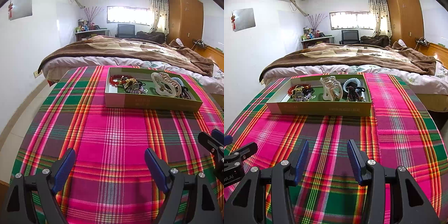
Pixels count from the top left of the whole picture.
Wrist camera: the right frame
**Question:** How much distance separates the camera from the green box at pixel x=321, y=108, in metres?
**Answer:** 0.212 metres

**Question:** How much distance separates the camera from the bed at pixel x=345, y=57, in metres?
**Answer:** 0.837 metres

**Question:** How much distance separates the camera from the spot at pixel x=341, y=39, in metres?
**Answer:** 2.287 metres

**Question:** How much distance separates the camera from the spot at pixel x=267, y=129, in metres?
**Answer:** 0.203 metres

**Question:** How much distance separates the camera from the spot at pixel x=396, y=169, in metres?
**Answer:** 0.067 metres

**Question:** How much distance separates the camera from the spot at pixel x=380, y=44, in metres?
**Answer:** 1.853 metres

